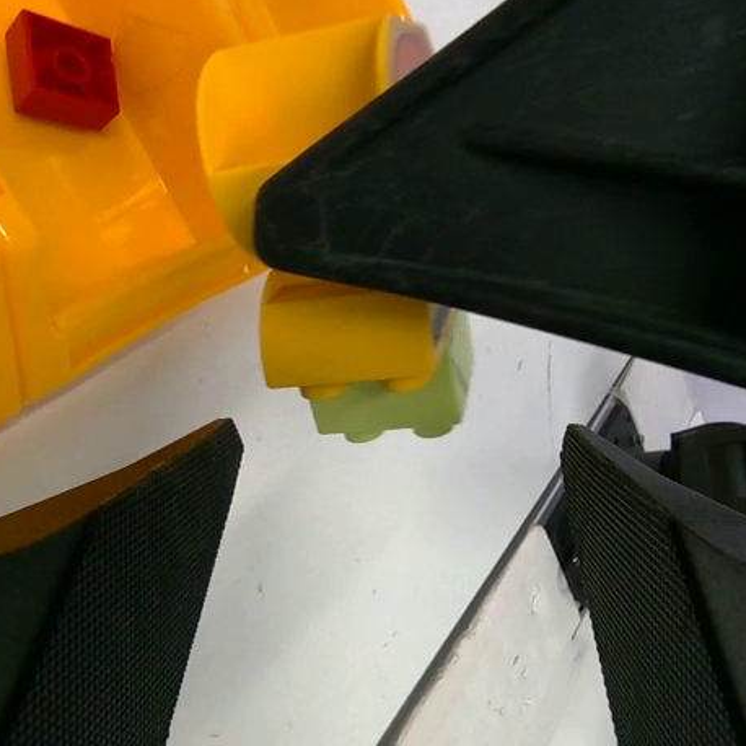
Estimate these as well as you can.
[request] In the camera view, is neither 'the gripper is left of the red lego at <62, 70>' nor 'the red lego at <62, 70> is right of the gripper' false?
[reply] No.
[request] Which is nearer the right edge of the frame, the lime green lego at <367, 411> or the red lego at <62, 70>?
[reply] The lime green lego.
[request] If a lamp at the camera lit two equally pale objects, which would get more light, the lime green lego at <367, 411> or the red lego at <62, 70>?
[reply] The lime green lego.
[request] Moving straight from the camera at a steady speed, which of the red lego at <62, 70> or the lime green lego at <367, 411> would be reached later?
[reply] The red lego.
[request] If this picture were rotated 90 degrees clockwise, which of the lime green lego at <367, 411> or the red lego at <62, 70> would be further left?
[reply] The lime green lego.
